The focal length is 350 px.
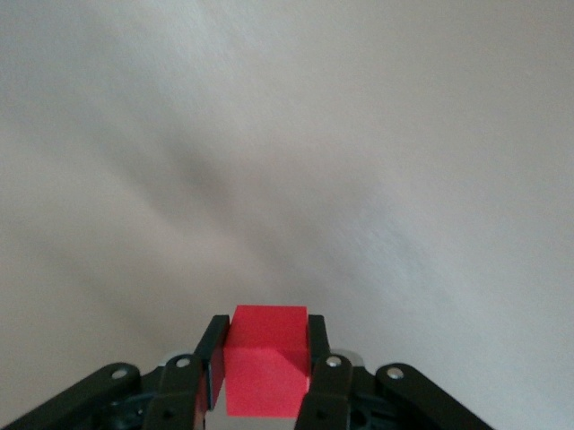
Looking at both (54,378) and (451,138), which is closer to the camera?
(451,138)

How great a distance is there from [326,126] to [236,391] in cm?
16.7

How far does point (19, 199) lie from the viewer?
0.23m

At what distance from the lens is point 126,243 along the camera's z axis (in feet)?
0.81

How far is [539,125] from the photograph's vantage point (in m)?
0.25

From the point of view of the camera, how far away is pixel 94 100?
217 millimetres

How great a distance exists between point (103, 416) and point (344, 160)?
0.20 metres

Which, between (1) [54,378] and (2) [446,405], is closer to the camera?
(2) [446,405]

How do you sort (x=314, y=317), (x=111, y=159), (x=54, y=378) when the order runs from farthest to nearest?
(x=54, y=378)
(x=111, y=159)
(x=314, y=317)

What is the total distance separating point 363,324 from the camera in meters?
0.28

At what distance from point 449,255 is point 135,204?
23.6 cm

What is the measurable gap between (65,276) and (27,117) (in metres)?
0.11

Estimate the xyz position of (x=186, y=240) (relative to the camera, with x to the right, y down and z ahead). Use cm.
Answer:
(-7.4, 1.6, 24.9)

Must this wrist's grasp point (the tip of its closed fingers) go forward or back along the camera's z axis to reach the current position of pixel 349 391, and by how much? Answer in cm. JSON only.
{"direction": "back", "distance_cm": 6.5}

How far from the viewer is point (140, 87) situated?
0.22 metres

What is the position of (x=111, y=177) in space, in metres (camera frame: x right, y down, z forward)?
(-0.119, -0.028, 0.232)

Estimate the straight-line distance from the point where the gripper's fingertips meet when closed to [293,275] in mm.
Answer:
102

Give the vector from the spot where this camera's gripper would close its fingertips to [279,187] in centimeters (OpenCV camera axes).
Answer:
(0.3, -8.4, 7.9)

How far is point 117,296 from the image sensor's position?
0.845 ft

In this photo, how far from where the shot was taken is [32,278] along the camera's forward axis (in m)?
0.25

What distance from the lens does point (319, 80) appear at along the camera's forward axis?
22.4cm

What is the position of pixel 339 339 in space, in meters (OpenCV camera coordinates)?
(0.041, 0.099, 0.285)

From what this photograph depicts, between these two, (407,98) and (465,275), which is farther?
(465,275)

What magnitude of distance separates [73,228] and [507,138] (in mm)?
314

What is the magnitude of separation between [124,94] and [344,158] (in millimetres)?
148

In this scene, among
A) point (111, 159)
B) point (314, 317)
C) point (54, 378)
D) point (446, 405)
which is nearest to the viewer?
point (446, 405)

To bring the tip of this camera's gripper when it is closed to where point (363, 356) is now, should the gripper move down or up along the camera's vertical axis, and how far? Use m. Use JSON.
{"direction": "down", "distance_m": 0.053}
